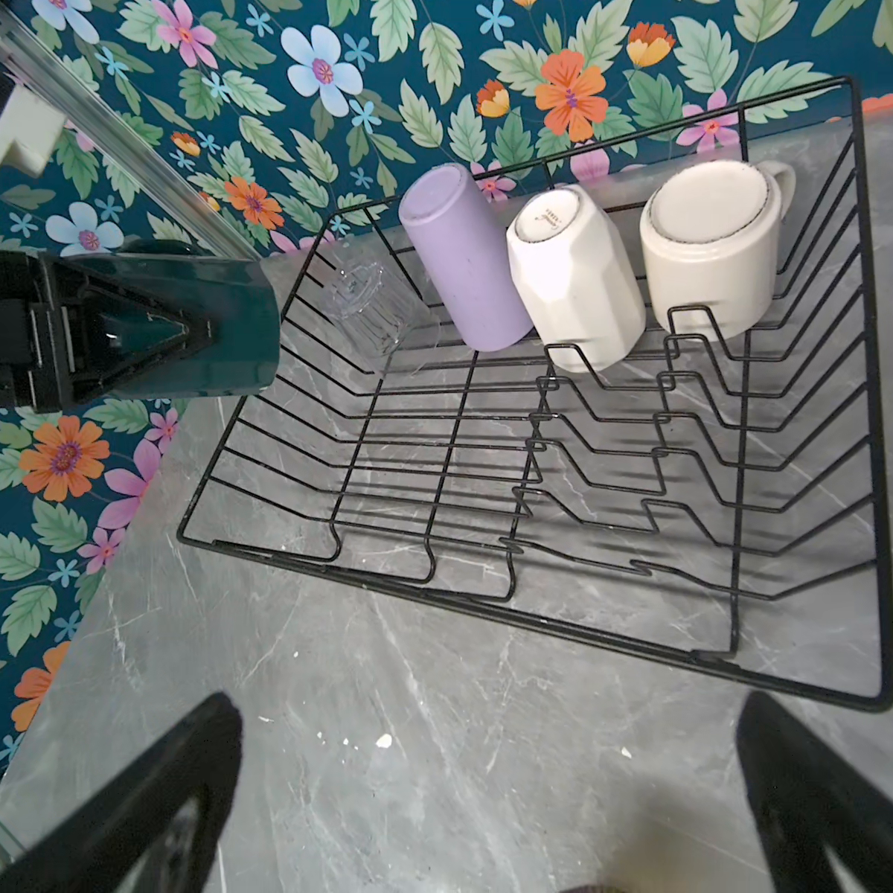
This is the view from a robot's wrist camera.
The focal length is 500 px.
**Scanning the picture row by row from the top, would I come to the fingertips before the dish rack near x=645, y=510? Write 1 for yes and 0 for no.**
0.

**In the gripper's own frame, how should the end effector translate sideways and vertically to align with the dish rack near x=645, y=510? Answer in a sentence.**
Shift 11.7 centimetres to the right and 11.0 centimetres down.

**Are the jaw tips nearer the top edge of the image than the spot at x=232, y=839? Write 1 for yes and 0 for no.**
1.

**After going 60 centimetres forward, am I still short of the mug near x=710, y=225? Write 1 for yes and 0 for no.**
0

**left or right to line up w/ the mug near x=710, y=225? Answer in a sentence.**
I'm going with right.

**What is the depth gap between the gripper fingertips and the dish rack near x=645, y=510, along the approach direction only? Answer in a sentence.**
The dish rack is 22.6 centimetres ahead.

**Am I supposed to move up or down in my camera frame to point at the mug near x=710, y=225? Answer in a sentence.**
Head up to aim at the mug near x=710, y=225.

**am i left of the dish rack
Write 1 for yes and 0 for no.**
1

